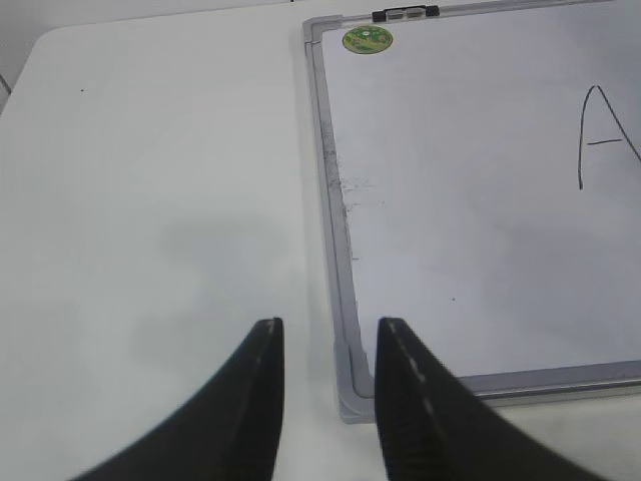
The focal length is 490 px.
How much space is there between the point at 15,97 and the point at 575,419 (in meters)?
0.585

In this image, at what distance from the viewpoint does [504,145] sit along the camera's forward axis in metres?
0.423

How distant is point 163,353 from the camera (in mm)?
336

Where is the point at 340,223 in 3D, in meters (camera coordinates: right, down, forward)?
(0.015, 0.000, 0.387)

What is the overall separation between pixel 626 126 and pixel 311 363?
336 millimetres

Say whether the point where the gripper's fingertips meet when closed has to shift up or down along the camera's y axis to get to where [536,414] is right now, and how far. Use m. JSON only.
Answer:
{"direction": "down", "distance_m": 0.078}

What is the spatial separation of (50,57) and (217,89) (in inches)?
8.60

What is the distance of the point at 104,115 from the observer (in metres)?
0.498

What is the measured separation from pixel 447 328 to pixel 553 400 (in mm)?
73

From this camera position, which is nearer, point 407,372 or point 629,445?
point 407,372

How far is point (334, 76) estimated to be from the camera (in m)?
0.501

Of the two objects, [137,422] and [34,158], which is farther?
[34,158]

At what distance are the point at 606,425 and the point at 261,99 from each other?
390mm

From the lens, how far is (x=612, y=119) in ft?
1.419

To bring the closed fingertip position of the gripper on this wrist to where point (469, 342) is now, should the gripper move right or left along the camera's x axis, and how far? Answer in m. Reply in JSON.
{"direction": "right", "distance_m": 0.093}

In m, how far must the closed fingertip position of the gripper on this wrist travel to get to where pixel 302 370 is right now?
0.210

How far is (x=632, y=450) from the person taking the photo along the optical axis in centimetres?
27.9

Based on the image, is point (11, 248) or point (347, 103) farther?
point (347, 103)

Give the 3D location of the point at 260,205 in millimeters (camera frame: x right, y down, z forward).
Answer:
(-50, -15, 410)

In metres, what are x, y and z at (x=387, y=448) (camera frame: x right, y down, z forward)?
(0.014, 0.047, 0.104)

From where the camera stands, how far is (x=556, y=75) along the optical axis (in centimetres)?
47.4

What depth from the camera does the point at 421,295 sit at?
13.47 inches

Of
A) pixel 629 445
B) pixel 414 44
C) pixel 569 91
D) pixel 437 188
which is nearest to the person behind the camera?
pixel 629 445

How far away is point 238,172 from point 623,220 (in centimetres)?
30.7

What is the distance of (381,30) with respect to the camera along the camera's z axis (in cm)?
54.3

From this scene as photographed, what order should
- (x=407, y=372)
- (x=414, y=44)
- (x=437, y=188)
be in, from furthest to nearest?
(x=414, y=44)
(x=437, y=188)
(x=407, y=372)

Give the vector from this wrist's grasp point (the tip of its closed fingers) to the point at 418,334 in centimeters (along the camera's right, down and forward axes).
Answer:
(6.1, 3.7, 20.5)
